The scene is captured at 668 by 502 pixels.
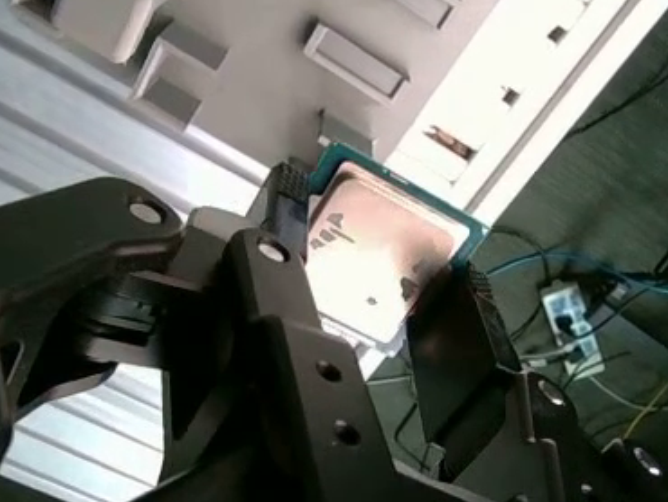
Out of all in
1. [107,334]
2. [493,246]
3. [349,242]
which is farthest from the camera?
[493,246]

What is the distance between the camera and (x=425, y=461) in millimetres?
1684

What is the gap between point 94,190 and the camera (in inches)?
4.16

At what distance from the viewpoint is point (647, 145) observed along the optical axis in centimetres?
130.4

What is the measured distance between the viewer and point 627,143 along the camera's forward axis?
1.305m

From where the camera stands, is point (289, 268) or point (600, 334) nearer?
point (289, 268)

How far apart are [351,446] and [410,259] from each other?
7.7cm

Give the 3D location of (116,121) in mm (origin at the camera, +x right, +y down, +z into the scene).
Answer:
(-127, -75, 424)

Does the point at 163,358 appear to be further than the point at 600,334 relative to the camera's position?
No

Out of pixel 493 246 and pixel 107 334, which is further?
pixel 493 246

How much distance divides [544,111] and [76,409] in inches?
15.35

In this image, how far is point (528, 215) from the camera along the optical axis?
1377 millimetres

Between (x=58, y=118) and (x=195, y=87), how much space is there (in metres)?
0.087

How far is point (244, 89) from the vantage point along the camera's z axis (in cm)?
40.6

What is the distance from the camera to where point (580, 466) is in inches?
3.93

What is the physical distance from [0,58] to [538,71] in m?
0.301

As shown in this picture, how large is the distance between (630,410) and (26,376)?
1.679 metres

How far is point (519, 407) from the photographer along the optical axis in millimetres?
116

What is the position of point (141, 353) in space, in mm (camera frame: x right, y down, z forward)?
(-29, 15, 107)

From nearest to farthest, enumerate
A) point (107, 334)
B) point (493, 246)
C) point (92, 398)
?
point (107, 334) < point (92, 398) < point (493, 246)

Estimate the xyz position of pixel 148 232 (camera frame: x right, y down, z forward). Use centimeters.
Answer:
(-2.7, -0.3, 10.4)

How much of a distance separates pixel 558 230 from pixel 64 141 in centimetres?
112.7

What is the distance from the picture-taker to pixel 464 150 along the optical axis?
43.0cm
